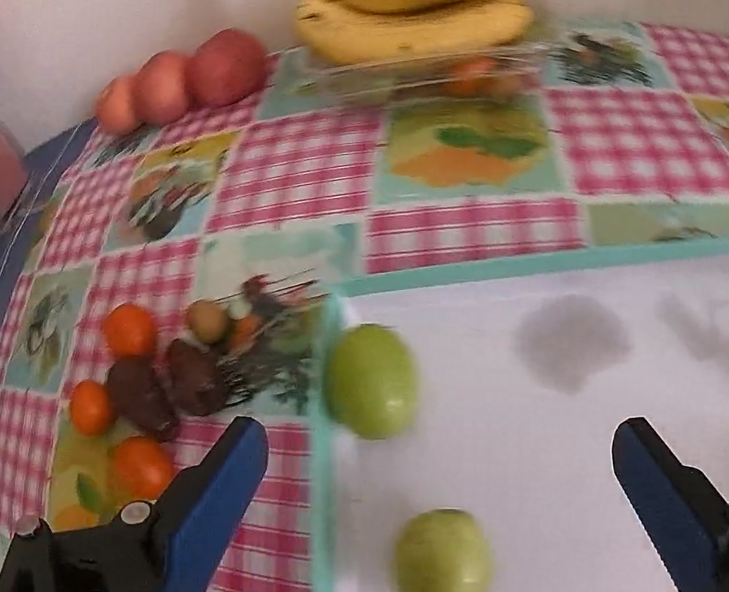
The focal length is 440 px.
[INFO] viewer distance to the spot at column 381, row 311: 22.3 centimetres
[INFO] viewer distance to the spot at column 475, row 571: 13.2 centimetres
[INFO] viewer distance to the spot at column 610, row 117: 25.1 centimetres
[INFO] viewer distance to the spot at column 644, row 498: 7.3 centimetres
